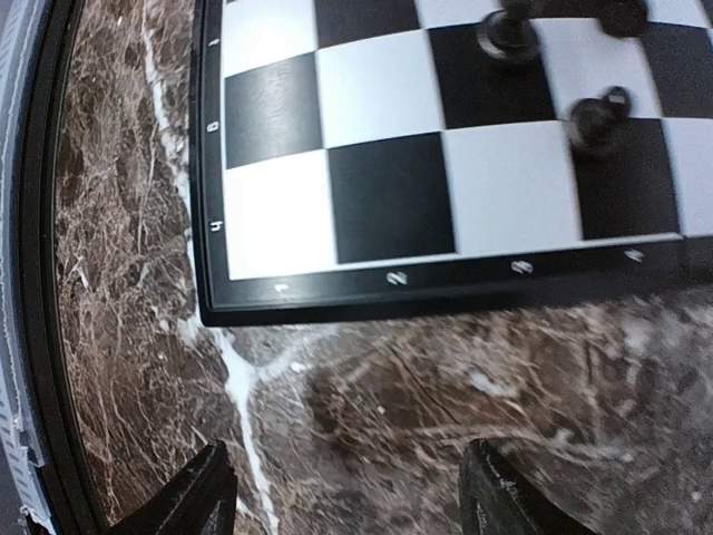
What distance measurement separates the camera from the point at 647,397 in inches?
3.58

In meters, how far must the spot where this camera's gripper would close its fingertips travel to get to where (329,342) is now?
0.04

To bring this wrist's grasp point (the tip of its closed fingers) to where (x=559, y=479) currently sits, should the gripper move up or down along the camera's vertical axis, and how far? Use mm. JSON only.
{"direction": "down", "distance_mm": 17}

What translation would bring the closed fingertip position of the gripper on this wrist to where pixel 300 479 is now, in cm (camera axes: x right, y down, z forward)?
(-1.7, 2.4, 2.9)

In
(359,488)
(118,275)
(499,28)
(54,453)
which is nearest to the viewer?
(499,28)

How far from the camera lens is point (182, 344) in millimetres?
134

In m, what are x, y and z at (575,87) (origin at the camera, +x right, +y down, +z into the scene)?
(0.060, -0.048, 0.080)

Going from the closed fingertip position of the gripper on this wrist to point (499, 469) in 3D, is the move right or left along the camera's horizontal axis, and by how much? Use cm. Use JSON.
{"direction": "right", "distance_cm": 3.4}

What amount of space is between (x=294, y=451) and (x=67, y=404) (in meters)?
0.14

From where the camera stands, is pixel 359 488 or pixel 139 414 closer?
pixel 359 488

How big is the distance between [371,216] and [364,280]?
0.02 metres

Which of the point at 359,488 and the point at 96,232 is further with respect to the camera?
the point at 96,232

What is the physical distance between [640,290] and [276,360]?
0.11 m

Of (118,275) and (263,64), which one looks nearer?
(263,64)

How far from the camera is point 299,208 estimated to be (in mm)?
102

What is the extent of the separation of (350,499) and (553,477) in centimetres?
7.0

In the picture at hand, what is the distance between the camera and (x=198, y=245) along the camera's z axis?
4.38 inches

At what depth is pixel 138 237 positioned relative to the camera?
13.9 centimetres

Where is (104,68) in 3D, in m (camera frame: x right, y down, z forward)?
(-0.121, -0.100, 0.147)

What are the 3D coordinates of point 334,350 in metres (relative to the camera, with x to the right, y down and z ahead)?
(-0.004, 0.026, 0.118)

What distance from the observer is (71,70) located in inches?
6.10

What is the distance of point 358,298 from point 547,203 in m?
0.05

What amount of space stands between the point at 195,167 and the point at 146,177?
43mm

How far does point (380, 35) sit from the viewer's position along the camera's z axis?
0.308 feet

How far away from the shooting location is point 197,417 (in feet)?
0.44

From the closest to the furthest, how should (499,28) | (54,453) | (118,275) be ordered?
(499,28) < (118,275) < (54,453)

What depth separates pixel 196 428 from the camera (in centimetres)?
13.4
